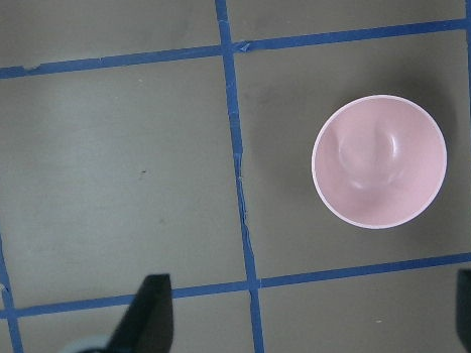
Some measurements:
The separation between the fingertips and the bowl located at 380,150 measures 313 millimetres.
